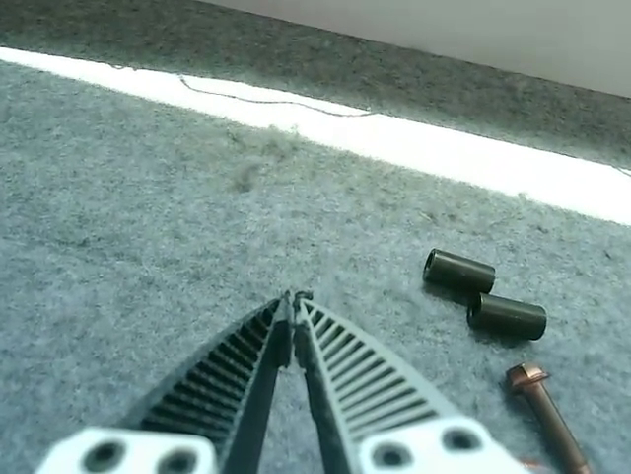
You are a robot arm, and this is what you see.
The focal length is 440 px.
Q1. Which is closest to the camera between the surface at 597,65 and the surface at 158,105?
A1. The surface at 158,105

Q2. Which is closest to the camera between the surface at 427,416 and the surface at 25,270?
A2. The surface at 427,416

Q3. Which is closest to the camera between the surface at 456,70 and the surface at 31,429?
A3. The surface at 31,429

Q4. Which is closest to the camera between the surface at 533,49 and the bolt at 547,415?
A4. The bolt at 547,415

Q5. The surface at 456,70 and the bolt at 547,415: distance?
A5. 311 mm

Q6. Estimate how far the surface at 427,416 lies from the surface at 25,270 in the physical scene.
A6. 215 mm

